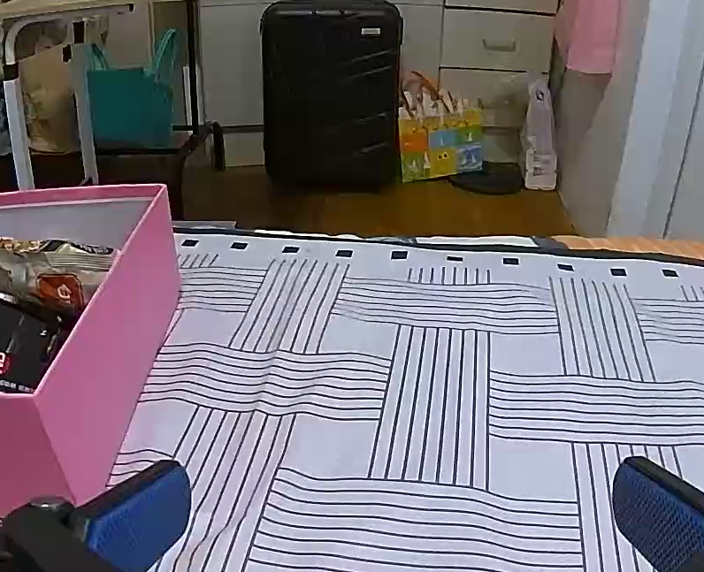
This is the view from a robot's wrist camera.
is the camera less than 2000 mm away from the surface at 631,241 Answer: yes
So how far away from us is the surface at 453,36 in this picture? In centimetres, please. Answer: 181.7
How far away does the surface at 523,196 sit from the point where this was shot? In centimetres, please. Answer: 186.9
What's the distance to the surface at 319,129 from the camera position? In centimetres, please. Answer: 172.8
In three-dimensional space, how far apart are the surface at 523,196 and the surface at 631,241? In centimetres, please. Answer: 119.4
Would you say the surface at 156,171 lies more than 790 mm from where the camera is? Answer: yes
